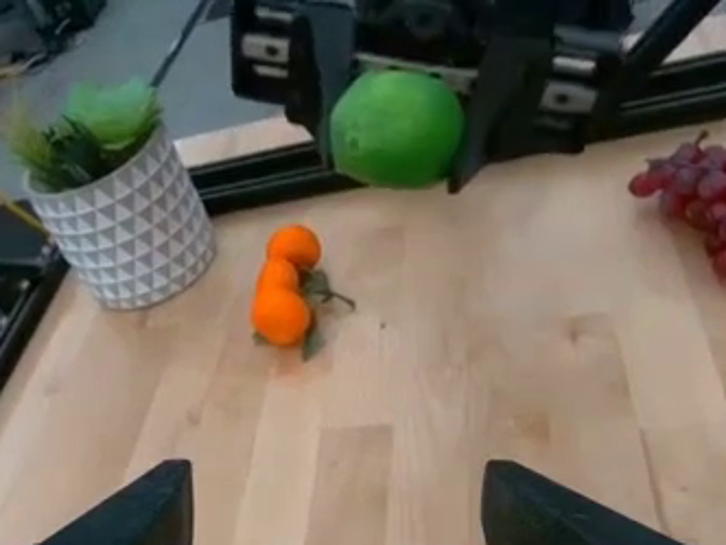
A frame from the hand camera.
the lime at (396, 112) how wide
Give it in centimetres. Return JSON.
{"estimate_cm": 5.2}

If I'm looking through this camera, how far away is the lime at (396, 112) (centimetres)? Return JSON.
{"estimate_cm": 26.9}

